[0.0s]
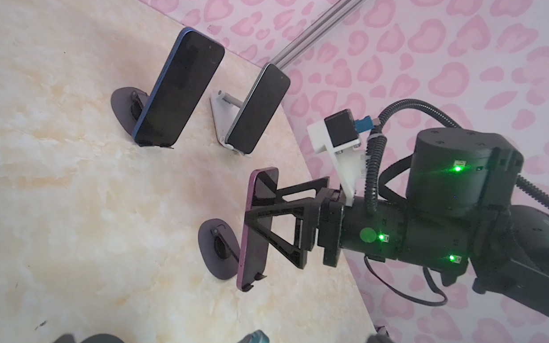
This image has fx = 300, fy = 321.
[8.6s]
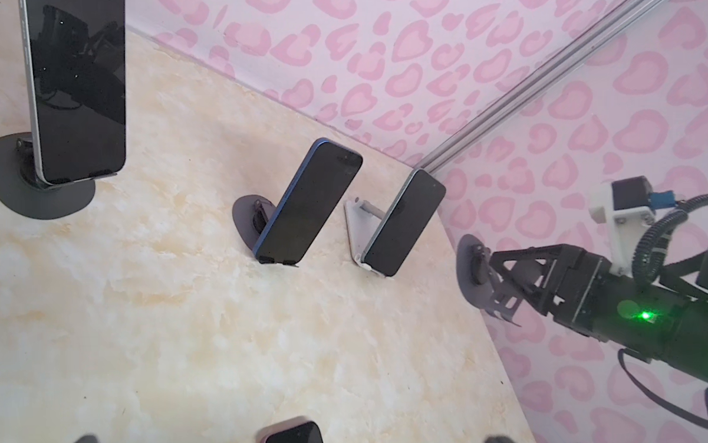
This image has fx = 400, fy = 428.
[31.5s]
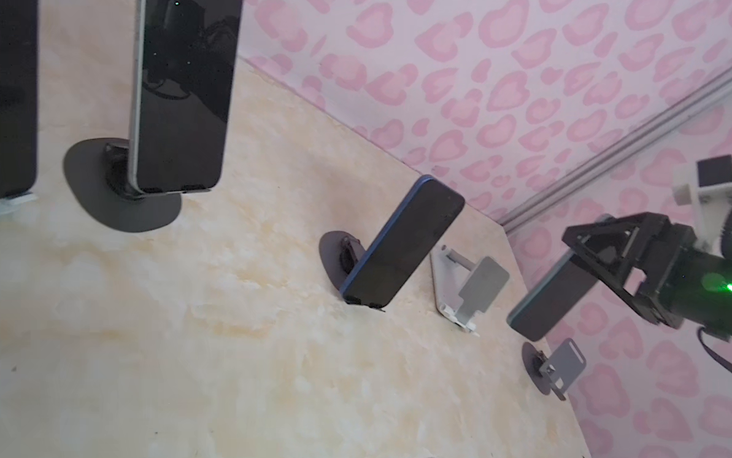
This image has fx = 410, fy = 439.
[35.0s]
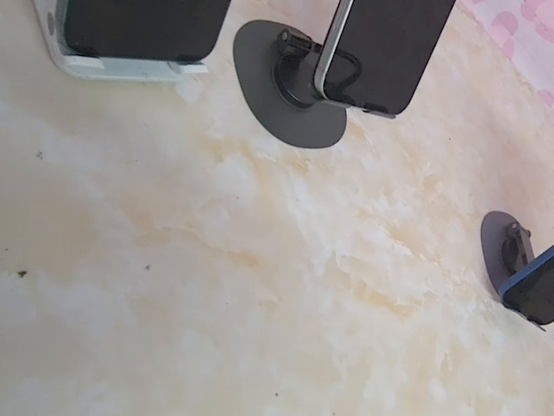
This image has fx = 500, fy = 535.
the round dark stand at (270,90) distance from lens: 13 inches
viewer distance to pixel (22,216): 9 inches
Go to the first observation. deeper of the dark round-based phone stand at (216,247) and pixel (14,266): The dark round-based phone stand at (216,247)
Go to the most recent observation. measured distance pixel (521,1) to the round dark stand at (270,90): 15 inches
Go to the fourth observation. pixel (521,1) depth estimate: 21 inches
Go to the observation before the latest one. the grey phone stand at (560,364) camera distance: 26 inches
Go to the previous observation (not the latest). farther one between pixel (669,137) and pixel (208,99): Pixel (669,137)
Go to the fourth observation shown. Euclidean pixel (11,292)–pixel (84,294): 1 inch
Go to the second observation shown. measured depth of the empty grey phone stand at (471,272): 20 inches
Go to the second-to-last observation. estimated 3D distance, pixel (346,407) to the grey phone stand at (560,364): 18 inches
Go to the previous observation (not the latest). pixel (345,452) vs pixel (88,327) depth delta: 3 inches
